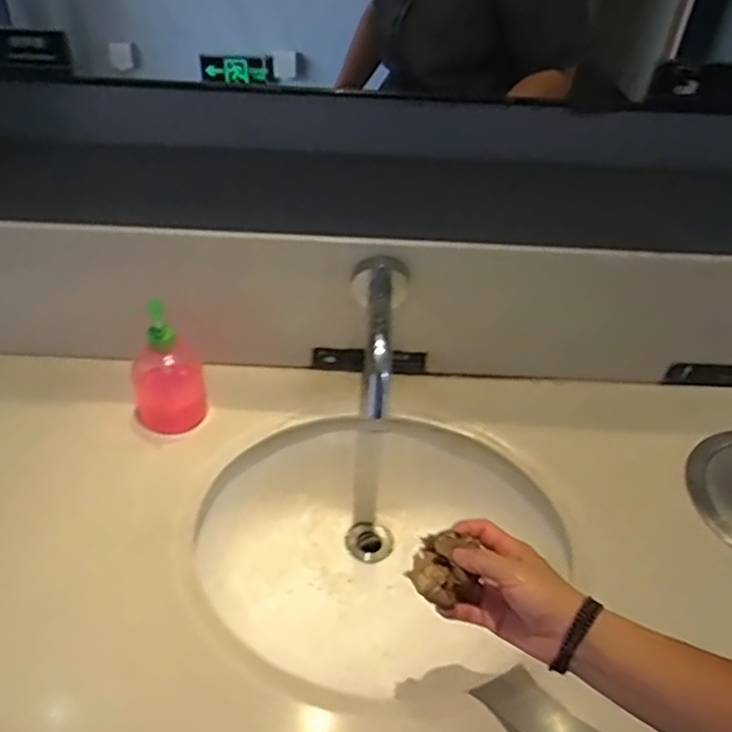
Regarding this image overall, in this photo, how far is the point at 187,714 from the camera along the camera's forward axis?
58.6 cm

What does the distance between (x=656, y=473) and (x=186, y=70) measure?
244.7 centimetres

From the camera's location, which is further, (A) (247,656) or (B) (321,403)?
(B) (321,403)

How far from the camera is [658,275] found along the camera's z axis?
0.791m

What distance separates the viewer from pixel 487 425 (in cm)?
84.5

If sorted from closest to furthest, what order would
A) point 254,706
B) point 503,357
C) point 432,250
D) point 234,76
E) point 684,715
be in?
point 684,715
point 254,706
point 432,250
point 503,357
point 234,76

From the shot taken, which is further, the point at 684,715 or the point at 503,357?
the point at 503,357

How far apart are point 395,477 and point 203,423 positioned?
26.2 centimetres

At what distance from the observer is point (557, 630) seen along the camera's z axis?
494 millimetres

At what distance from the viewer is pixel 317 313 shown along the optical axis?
2.759 ft

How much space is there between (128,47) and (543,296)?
2305 millimetres

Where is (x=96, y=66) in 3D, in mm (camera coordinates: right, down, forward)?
(-998, -1103, 2495)

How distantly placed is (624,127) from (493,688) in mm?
575

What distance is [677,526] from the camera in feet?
2.684

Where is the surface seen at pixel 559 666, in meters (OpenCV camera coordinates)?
(0.141, 0.219, 0.503)

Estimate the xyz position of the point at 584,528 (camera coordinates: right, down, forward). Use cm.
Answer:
(26.3, 19.7, 84.1)

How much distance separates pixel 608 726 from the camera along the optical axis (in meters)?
0.598

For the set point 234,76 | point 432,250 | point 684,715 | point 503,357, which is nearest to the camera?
point 684,715

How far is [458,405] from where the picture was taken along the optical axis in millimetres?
868

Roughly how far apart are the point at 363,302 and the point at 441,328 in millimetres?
115

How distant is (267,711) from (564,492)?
432 mm

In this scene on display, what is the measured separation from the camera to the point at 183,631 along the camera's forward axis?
2.064 ft

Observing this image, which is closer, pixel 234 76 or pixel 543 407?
pixel 543 407
